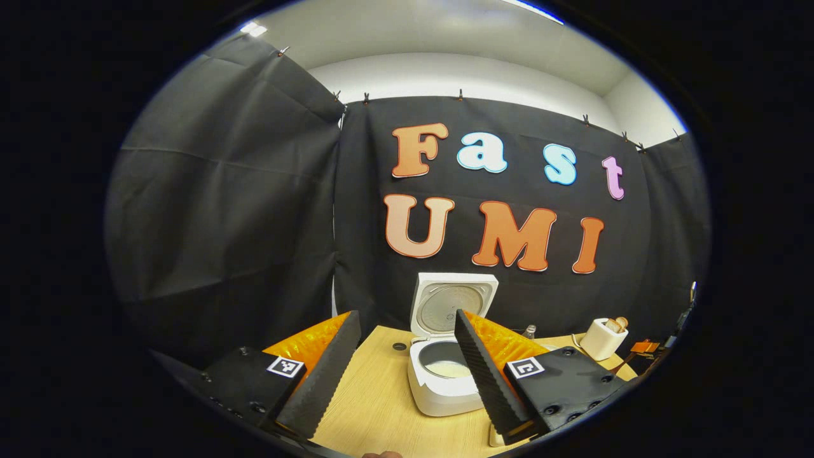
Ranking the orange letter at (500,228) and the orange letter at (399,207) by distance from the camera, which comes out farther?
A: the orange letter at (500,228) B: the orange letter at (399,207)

B

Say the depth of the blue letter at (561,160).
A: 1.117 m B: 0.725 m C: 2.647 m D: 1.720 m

B

